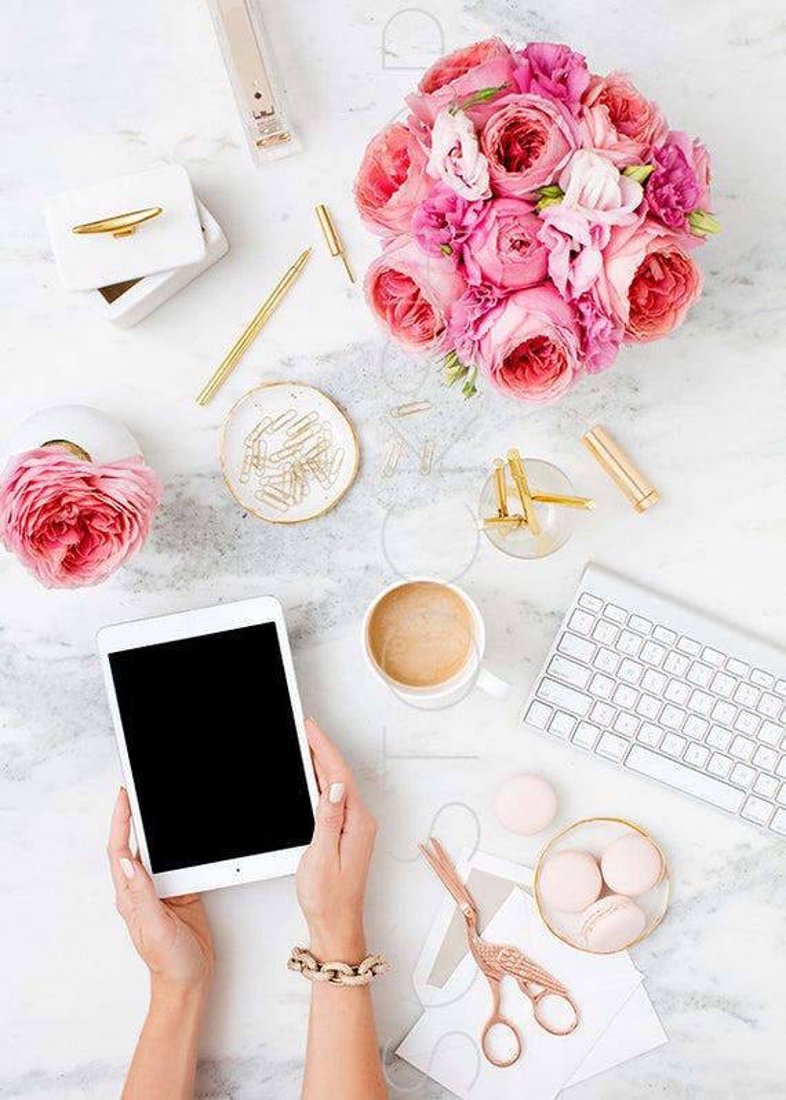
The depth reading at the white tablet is 114.9 centimetres.
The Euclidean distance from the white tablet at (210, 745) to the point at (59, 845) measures 14.2 centimetres.
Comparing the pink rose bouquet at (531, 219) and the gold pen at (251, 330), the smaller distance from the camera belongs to the pink rose bouquet.
